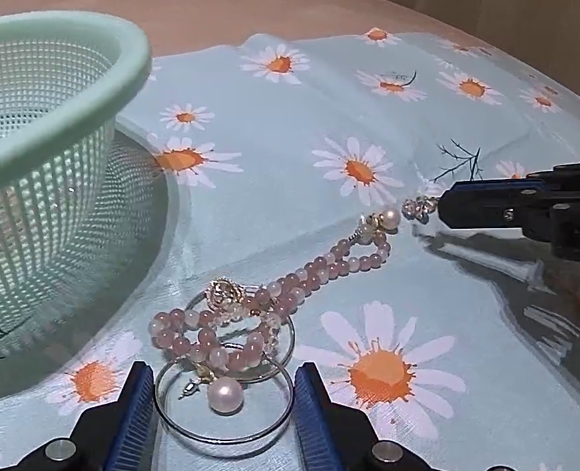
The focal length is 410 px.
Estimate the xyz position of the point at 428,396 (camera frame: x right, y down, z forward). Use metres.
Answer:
(0.053, 0.057, 0.136)

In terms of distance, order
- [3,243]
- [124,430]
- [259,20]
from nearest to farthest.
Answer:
1. [124,430]
2. [3,243]
3. [259,20]

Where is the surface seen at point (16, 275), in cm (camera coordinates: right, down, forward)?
(-10.0, 1.3, 12.6)

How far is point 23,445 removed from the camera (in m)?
0.10

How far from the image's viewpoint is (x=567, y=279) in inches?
7.76

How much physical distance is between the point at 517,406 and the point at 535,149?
25.4cm

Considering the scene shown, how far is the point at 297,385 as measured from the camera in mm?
119

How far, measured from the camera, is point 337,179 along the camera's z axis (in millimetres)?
227

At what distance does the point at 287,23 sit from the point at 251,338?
16.31 inches

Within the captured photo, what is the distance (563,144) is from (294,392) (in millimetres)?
356

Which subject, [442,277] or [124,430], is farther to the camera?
[442,277]

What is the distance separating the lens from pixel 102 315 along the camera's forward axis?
5.53 inches

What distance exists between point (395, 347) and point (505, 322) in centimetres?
6.2

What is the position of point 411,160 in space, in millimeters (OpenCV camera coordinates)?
(80, -49, 257)

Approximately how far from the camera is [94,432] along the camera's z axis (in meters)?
0.08

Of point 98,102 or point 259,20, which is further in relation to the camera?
point 259,20

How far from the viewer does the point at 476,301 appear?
0.18m

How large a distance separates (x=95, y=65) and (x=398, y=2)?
4.756ft

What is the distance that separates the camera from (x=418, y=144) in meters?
0.27

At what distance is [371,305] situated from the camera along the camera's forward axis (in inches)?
6.60

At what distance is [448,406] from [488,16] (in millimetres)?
1313

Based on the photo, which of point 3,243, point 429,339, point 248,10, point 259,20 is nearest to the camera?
point 3,243

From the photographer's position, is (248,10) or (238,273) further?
(248,10)
